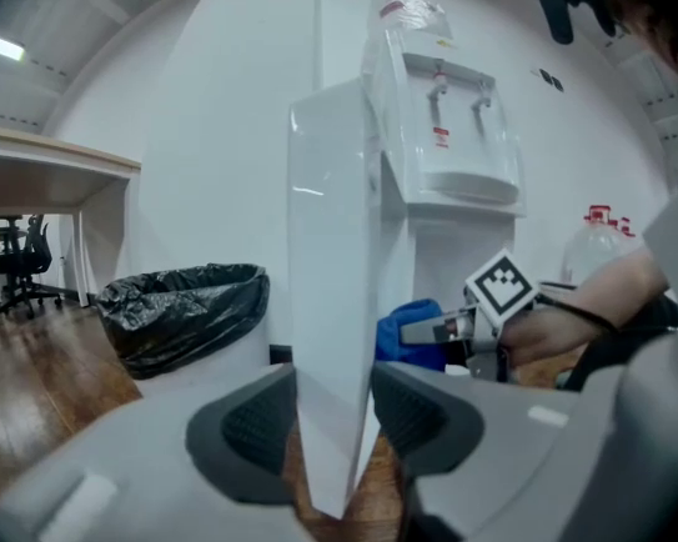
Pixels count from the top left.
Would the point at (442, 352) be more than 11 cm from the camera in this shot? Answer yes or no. Yes
